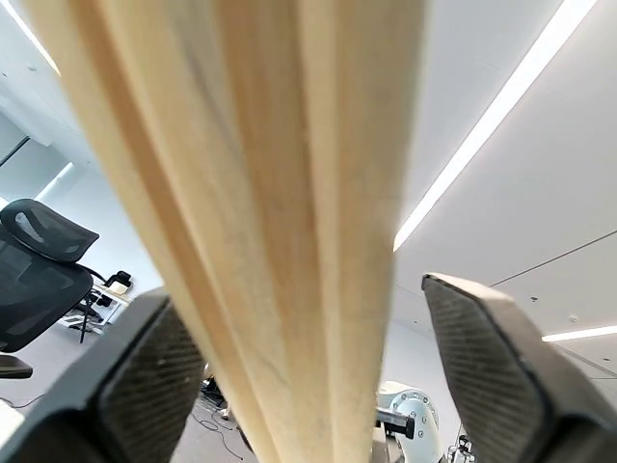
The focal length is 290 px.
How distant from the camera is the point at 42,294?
3.266 feet

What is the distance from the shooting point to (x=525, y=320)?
0.067m

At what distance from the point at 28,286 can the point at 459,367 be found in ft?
4.421

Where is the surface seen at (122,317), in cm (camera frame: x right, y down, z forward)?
(-4.5, 1.4, 6.7)

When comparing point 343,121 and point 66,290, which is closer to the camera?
point 343,121

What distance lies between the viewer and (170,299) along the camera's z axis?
0.071 meters

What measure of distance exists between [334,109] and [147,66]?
0.120ft

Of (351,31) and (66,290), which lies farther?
(66,290)

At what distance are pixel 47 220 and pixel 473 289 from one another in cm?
141.4

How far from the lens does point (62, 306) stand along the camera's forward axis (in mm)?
1037

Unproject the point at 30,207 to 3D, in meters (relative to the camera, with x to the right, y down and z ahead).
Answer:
(-1.023, -0.168, 1.028)

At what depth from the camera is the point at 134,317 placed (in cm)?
6.7

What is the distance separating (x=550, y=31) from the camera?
1099mm

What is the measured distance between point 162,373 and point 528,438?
0.075m

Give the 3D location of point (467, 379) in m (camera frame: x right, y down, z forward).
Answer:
(0.037, 0.031, 0.074)

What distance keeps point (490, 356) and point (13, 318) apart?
4.439ft

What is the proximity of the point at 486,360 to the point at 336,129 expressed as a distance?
0.060 metres

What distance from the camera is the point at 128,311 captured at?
0.229 feet

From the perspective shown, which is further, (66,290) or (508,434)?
(66,290)

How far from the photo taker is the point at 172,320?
2.75 inches

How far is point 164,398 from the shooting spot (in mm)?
65
